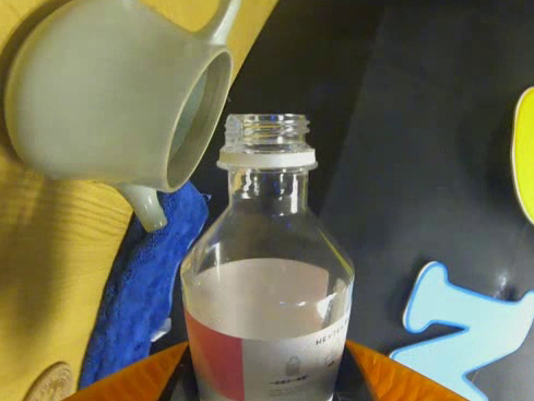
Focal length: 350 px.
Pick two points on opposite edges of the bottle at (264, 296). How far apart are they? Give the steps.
Physical size ≈ 5.2 cm
Endpoints: (182, 296), (352, 296)
Size in the image = 352 − 182 = 170 px
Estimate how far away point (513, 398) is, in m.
0.425
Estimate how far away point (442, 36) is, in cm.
47.4
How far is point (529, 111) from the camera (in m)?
0.453
